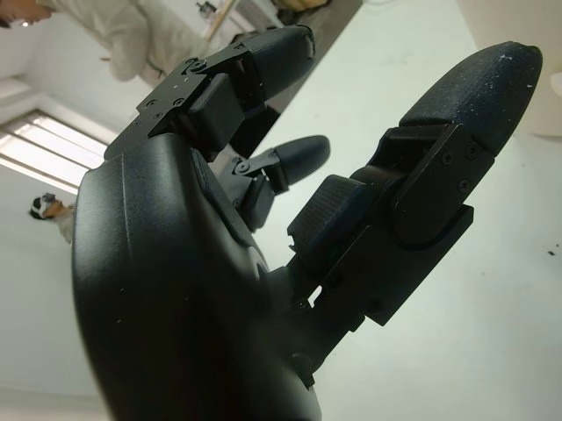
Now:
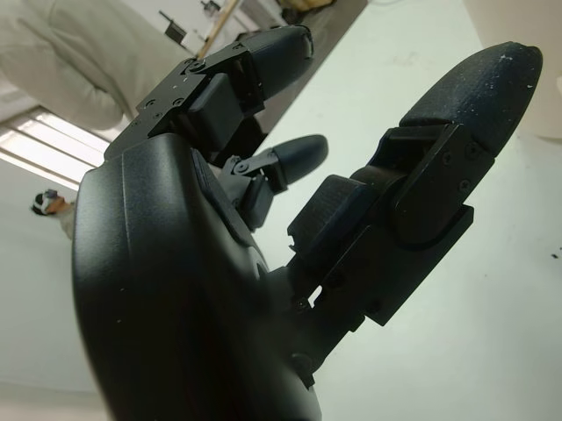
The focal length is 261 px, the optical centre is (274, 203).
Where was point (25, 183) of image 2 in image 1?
[22, 188]
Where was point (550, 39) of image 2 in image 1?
[545, 37]
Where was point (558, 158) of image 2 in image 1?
[554, 156]
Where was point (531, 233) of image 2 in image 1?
[529, 232]
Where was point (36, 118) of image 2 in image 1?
[33, 122]
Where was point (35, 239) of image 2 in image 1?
[34, 243]
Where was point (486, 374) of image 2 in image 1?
[487, 373]
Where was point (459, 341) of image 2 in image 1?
[459, 340]
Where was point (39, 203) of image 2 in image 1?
[37, 207]
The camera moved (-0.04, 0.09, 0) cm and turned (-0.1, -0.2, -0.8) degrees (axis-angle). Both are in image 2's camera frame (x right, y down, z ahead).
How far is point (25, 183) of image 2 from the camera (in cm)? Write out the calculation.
Match in image 1: (22, 188)
Lens distortion: small
With the camera's turn undone = (22, 188) rotated by (0.1, 0.2, 0.8) degrees = (24, 184)
Parallax in x = 24 - 25 = -1 px, too small to triangulate
Depth by eye ≈ 250.6 cm
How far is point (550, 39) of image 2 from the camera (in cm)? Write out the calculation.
Match in image 1: (545, 37)
Lens distortion: too large to triangulate
Depth by eye ≈ 10.6 cm
